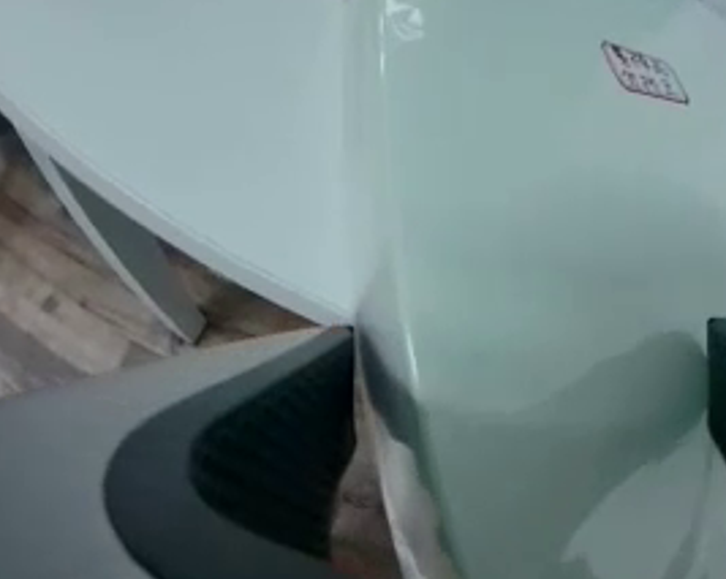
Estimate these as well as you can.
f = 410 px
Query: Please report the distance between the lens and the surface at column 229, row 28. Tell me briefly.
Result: About 17.5 centimetres.
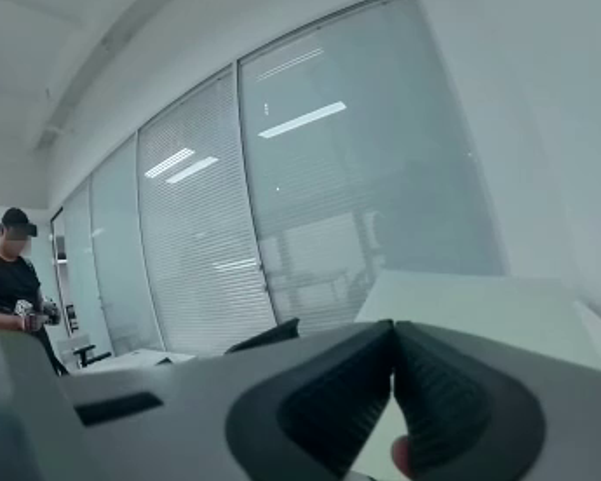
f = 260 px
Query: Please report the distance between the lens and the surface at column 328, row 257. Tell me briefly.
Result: About 117.2 centimetres.
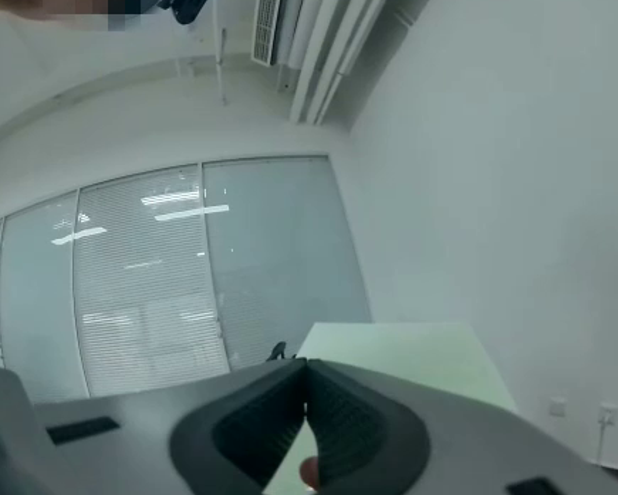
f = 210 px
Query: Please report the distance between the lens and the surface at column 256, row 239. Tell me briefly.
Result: About 148.4 centimetres.
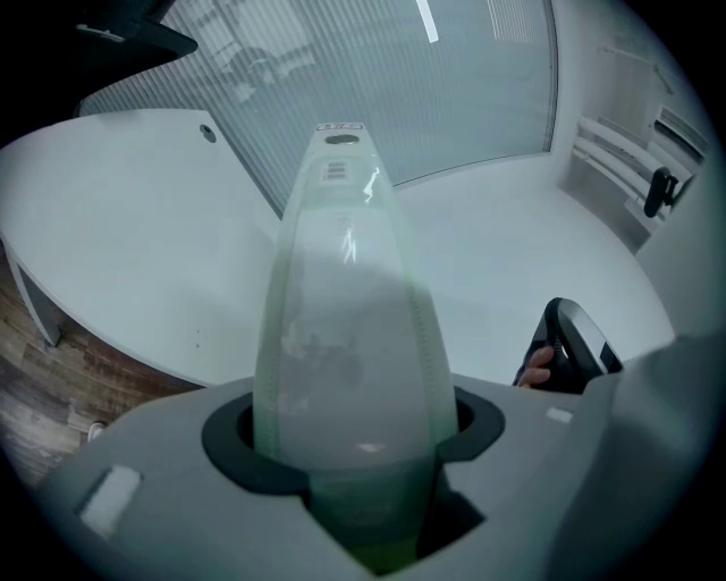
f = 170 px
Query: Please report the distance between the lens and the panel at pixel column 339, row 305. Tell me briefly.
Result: About 8.4 centimetres.
